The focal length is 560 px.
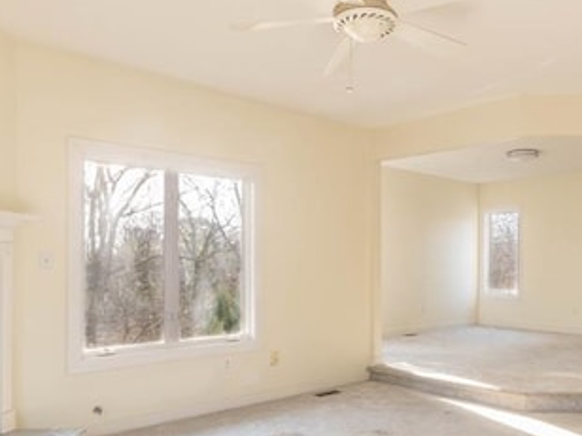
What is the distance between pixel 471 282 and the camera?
8.95m

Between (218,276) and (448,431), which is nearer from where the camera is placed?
(448,431)

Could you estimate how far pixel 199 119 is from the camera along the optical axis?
4775mm

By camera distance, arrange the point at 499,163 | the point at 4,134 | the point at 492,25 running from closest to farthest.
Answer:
the point at 492,25, the point at 4,134, the point at 499,163

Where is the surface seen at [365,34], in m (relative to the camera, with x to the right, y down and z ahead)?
(0.37, -0.87, 2.66)

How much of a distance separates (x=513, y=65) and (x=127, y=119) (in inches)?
112

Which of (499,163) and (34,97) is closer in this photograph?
(34,97)

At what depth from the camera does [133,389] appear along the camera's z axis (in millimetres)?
4378

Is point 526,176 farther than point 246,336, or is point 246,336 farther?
point 526,176

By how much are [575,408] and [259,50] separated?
3.76 meters

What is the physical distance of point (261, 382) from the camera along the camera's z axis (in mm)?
5031

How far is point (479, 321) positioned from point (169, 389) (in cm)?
600

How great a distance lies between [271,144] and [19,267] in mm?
2224

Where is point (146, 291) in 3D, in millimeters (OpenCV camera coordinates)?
(-1073, 576, 4560)

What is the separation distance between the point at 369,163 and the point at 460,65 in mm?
2176

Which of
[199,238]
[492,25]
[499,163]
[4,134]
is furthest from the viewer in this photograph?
[499,163]

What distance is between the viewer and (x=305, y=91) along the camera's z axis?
4754mm

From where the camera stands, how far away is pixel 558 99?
441 centimetres

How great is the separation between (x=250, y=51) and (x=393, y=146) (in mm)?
2301

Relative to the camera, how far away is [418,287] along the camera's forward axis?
8.20 metres

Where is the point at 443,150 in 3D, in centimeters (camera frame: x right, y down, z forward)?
(150, -67, 530)

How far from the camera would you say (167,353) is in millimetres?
4534

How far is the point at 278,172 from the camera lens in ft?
17.3
